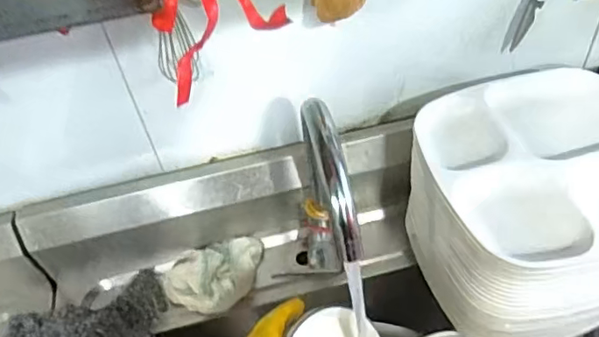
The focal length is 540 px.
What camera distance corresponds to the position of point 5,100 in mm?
862

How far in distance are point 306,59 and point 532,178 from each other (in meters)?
0.279

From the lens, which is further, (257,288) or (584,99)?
(257,288)

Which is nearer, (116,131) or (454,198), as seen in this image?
(454,198)

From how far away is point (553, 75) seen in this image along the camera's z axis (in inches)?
25.99

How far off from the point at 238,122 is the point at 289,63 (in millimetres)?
101

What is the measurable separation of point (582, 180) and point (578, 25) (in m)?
0.243

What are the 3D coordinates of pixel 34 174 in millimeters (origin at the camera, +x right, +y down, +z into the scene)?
(-455, 7, 952)

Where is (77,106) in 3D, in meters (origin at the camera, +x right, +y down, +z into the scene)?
(-0.392, -0.112, 0.964)

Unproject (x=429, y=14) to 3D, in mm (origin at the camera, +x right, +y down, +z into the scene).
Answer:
(153, -182, 620)

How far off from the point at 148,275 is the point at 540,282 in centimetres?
46.5

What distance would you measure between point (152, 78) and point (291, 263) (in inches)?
12.57

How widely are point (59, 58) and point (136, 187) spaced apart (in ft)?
1.219

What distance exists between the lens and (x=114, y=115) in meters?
1.021

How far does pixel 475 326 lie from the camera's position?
0.609m

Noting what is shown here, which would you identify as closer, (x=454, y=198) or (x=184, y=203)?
(x=454, y=198)

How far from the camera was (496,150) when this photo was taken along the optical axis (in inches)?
22.85

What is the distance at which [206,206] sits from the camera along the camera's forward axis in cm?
69.4

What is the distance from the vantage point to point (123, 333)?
2.207 ft

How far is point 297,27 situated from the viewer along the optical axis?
58.8 cm

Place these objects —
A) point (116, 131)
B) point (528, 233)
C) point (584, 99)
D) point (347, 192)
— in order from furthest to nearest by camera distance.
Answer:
point (116, 131) → point (584, 99) → point (528, 233) → point (347, 192)

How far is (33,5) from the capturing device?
192mm

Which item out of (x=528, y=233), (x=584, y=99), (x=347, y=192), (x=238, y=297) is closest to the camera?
(x=347, y=192)
